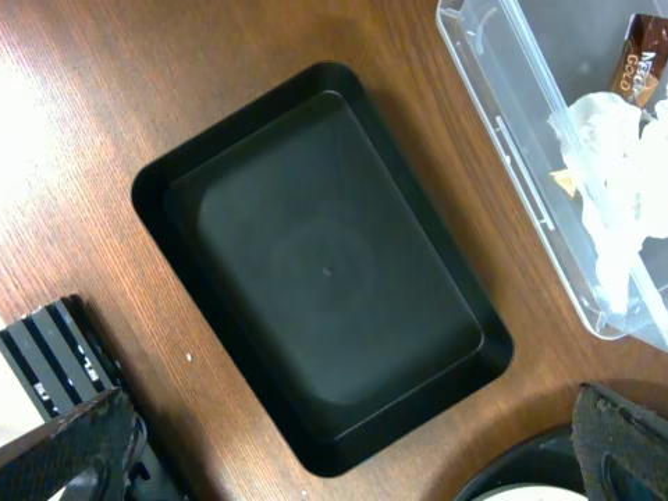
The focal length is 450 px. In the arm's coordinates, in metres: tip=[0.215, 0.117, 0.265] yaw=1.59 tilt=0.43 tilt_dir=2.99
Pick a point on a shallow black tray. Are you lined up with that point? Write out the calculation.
Shallow black tray: at (290, 217)
Going straight down, the gripper lands at: (330, 282)
Offset right in the image ~ -0.033 m
Offset up in the image ~ 0.052 m
Image right, in the arm's axes = (cos(yaw), sin(yaw)) = (cos(1.59), sin(1.59)) = (-0.019, 1.000)
Image up, in the arm's axes = (-sin(yaw), cos(yaw)) = (-1.000, -0.019)
Move = offset right * image right + offset up * image up = -0.033 * (-0.019, 1.000) + 0.052 * (-1.000, -0.019) = (-0.051, -0.034) m
New position = tip + move = (0.215, 0.117) + (-0.051, -0.034) = (0.164, 0.083) m
Length of the move = sqrt((-0.051)**2 + (-0.034)**2) = 0.061 m
Lined up (within 0.02 m)? 0.061 >= 0.02, so no
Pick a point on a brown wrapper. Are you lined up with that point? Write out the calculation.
Brown wrapper: at (651, 34)
Going straight down, the gripper lands at: (330, 282)
Offset right in the image ~ 0.253 m
Offset up in the image ~ 0.199 m
Image right, in the arm's axes = (cos(yaw), sin(yaw)) = (cos(1.59), sin(1.59)) = (-0.019, 1.000)
Image up, in the arm's axes = (-sin(yaw), cos(yaw)) = (-1.000, -0.019)
Move = offset right * image right + offset up * image up = 0.253 * (-0.019, 1.000) + 0.199 * (-1.000, -0.019) = (-0.204, 0.249) m
New position = tip + move = (0.215, 0.117) + (-0.204, 0.249) = (0.011, 0.366) m
Length of the move = sqrt((-0.204)**2 + 0.249**2) = 0.322 m
Lined up (within 0.02 m)? 0.322 >= 0.02, so no
